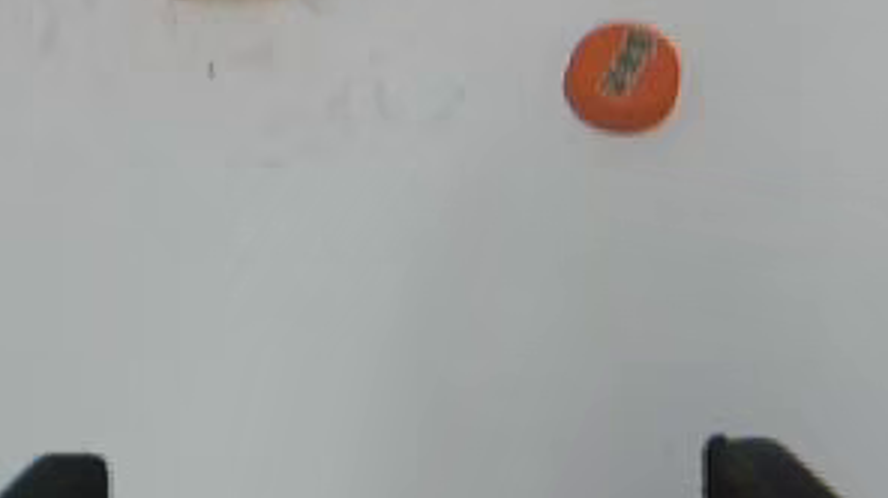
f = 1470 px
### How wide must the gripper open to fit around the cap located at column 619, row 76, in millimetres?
Roughly 30 mm

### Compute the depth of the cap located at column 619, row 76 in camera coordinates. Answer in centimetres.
Roughly 36.8 cm

